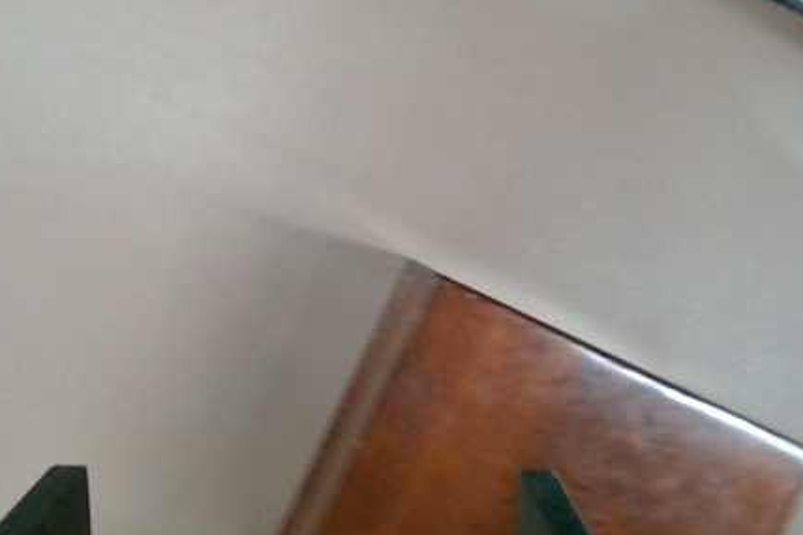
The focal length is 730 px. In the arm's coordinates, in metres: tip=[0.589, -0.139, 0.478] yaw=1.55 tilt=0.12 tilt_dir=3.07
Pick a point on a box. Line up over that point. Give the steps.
Box: at (464, 477)
Going straight down, the gripper lands at: (334, 318)
Gap right in the picture ≈ 0.080 m
Gap up in the picture ≈ -0.078 m
Picture right, in the arm's axes = (cos(yaw), sin(yaw)) = (cos(1.55), sin(1.55)) = (0.021, 1.000)
Picture up, in the arm's axes = (-sin(yaw), cos(yaw)) = (-1.000, 0.021)
Move = gap right * picture right + gap up * picture up = 0.080 * (0.021, 1.000) + (-0.078) * (-1.000, 0.021) = (0.080, 0.078) m
Target = tip + move = (0.589, -0.139) + (0.080, 0.078) = (0.669, -0.061) m
Length of the move = sqrt(0.080^2 + 0.078^2) = 0.112 m
Already lined up (within 0.02 m)? 0.112 >= 0.02, so no
